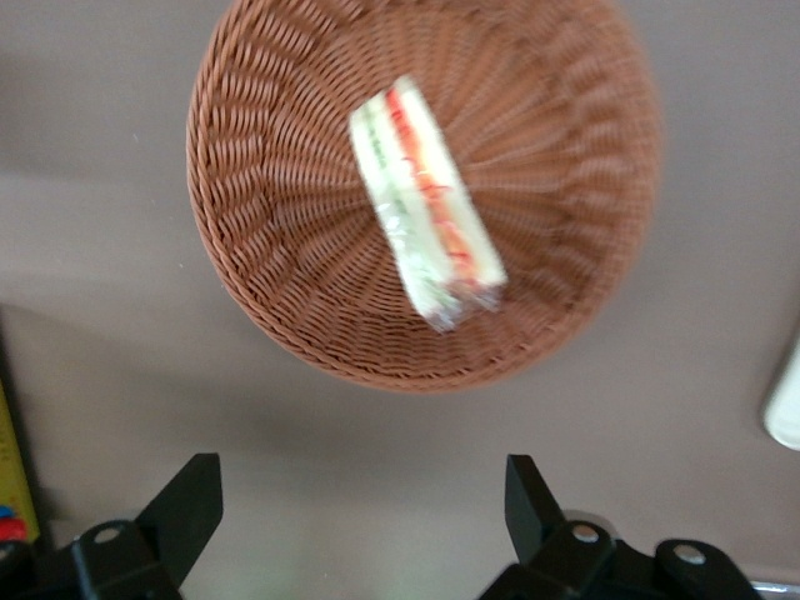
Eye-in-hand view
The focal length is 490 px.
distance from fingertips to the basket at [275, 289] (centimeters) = 22.3
